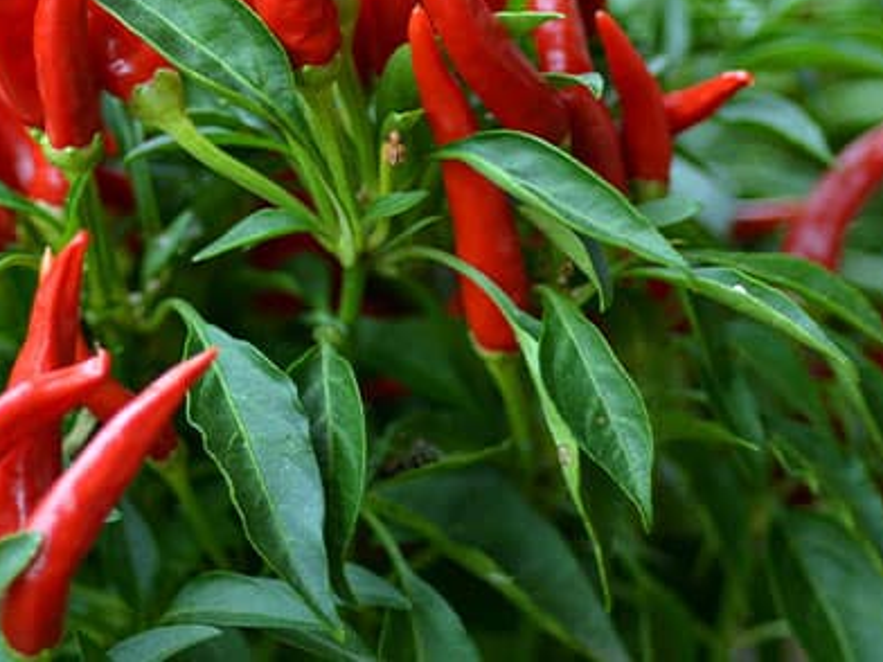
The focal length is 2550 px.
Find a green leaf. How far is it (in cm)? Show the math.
Pixel: (264, 458)
Endpoints: (185, 305), (329, 624)
Size in the image = sqrt((329 - 185)**2 + (624 - 305)**2) = 350 px
True size ~ 4.7 cm
Depth = focal length * true size / size in the image = 2550 * 4.7 / 350 = 34.2 cm
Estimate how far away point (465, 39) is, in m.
0.36
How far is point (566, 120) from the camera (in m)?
0.37
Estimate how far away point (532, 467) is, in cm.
39.7
